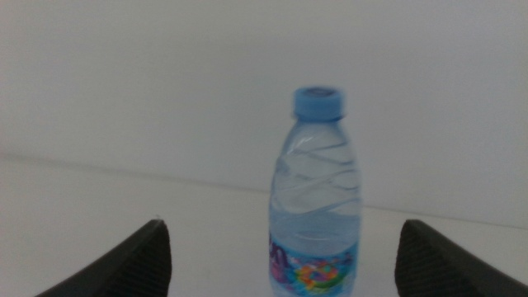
[request] How much distance separates the camera from the bottle in cm? Roughly is fine.
[reply] 22
[request] is the gripper right of the bottle
Reply YES or NO.
[reply] NO
